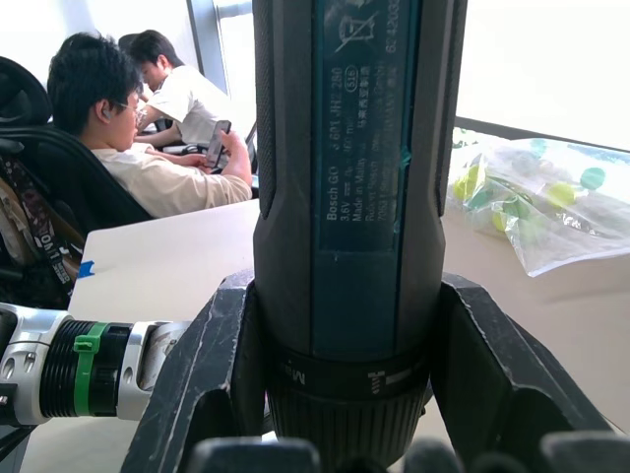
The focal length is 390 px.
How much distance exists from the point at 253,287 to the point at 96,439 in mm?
301

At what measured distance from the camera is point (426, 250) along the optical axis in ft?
0.215

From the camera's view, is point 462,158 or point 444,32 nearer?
point 444,32

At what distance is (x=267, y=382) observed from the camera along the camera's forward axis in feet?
0.266

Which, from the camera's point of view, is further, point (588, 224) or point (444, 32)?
point (588, 224)

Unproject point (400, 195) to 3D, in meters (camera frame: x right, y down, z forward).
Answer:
(0.013, -0.006, 0.060)

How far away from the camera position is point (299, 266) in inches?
2.55

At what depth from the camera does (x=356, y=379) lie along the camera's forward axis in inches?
2.74

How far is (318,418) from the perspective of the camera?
75 mm

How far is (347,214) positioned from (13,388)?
0.229 metres

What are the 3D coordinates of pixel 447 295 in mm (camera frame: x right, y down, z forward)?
(25, 12, 74)

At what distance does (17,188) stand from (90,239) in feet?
1.341

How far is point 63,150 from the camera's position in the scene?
0.821m

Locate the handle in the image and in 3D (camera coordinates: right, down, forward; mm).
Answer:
(348, 198), at (5, -6, 60)

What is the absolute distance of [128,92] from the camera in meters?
0.983

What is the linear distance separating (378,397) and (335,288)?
24 millimetres

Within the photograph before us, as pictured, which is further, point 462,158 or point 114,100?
point 114,100

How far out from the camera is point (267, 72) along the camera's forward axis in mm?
62
